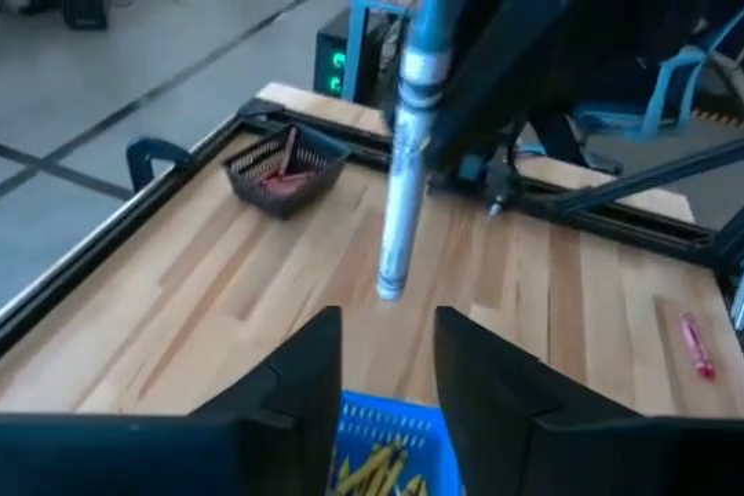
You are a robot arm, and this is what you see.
Input: I need the width of the dark basket near (318, 156). [cm] Just the number.
Output: 16.2
Input: closer one? the blue basket near (378, 419) / the dark basket near (318, 156)
Output: blue basket
